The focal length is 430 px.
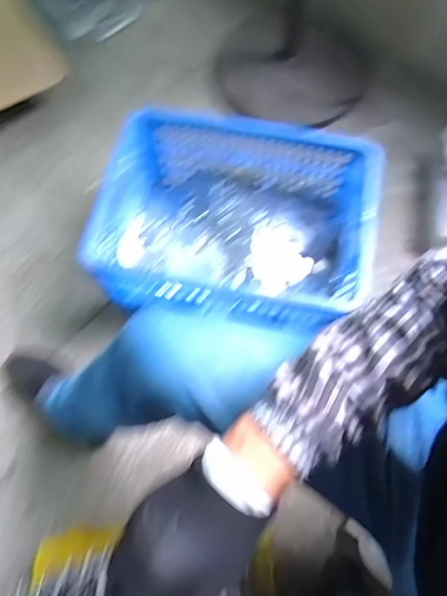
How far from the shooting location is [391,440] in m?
0.432

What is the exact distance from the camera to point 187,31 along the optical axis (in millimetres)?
1122

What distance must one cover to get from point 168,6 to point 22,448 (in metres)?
1.116

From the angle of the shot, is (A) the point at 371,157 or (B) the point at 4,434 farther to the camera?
(B) the point at 4,434

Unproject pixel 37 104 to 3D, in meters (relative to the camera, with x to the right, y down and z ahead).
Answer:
(-0.439, -0.457, 1.012)

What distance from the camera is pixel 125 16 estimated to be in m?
1.125

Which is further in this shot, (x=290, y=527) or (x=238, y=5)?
(x=238, y=5)

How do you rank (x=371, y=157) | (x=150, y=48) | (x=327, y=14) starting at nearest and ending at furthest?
(x=371, y=157), (x=327, y=14), (x=150, y=48)

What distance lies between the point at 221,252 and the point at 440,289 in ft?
1.900

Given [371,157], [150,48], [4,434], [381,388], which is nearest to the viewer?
[381,388]

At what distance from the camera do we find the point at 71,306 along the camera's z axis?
0.958 metres

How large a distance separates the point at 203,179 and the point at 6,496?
77.8 centimetres

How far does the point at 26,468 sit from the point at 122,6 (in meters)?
1.147

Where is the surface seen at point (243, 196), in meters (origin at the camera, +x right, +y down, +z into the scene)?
(0.043, -0.219, 0.925)

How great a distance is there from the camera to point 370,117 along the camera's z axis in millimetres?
1147

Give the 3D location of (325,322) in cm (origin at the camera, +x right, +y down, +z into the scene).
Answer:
(16.8, 4.1, 70.0)

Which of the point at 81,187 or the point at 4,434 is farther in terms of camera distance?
the point at 81,187

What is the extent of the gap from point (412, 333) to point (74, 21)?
48.15 inches

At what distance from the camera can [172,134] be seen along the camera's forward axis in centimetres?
83.7

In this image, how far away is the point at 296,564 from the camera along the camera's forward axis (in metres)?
0.803

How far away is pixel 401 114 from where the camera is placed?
1.119 m

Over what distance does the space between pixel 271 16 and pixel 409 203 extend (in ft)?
1.815

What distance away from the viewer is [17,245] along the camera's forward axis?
40.82 inches
